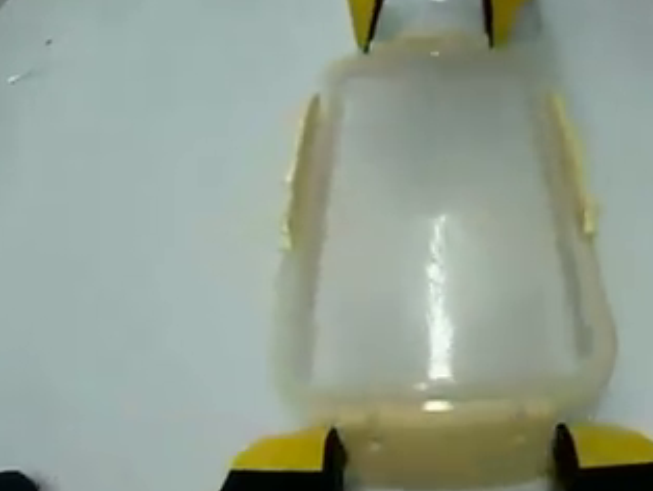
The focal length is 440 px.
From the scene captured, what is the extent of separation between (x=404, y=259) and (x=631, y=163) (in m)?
0.111

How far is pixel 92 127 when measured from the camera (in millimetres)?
261

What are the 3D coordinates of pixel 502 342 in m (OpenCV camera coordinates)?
(0.057, 0.033, 0.136)

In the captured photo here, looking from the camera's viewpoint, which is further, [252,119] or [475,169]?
[252,119]

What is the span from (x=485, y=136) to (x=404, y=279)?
78 millimetres

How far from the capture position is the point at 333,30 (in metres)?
0.252

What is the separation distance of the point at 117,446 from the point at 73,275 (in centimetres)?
8.9

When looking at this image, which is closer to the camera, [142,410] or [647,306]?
[647,306]

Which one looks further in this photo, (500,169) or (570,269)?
(500,169)

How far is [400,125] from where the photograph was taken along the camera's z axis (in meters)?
0.195

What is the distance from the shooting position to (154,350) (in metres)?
0.165

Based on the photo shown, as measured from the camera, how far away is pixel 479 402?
12.4cm

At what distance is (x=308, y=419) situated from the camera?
0.455 feet

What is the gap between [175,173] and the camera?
214 mm

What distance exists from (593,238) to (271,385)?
0.131m

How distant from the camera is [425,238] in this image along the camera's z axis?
0.533 feet

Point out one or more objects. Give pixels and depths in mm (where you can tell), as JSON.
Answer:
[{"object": "clear plastic container", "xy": [441, 244]}, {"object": "white table", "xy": [84, 182], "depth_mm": 233}]

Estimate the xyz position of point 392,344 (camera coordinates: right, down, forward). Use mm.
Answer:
(21, 33, 145)
